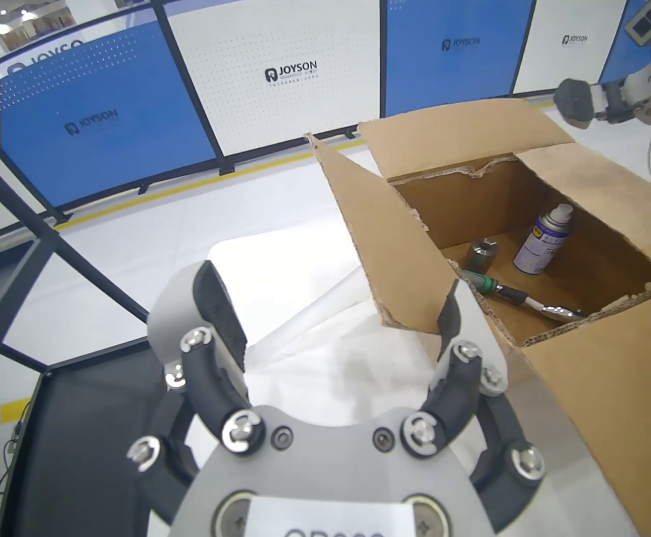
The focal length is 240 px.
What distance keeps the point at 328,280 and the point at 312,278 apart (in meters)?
0.029

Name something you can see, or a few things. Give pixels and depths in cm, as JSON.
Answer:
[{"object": "white spray can", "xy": [542, 240], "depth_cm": 31.8}, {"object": "green-handled screwdriver", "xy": [509, 295], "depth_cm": 32.3}, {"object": "metal socket", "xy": [483, 252], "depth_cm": 32.3}]

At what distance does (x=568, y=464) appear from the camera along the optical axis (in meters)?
0.220

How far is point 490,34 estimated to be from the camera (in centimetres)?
187.0

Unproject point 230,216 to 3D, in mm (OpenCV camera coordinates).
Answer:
(-698, -358, 1662)

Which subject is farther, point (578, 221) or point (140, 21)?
point (140, 21)

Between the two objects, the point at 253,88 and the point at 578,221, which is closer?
the point at 578,221

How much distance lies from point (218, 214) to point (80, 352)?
1.076 metres

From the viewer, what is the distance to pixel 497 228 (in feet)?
1.294

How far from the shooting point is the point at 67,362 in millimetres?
567

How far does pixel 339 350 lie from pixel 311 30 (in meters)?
2.218

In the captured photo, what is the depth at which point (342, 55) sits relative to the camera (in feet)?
5.841

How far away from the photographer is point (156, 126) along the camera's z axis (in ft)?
5.788

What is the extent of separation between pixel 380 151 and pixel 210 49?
79.23 inches

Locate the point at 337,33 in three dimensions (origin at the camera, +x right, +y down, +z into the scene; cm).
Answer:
(3.6, -170.9, 167.7)

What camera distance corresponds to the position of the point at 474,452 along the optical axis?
24.1cm

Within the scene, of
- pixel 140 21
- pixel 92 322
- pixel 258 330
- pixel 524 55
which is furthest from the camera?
pixel 524 55

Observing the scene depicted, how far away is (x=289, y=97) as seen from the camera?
6.186 feet
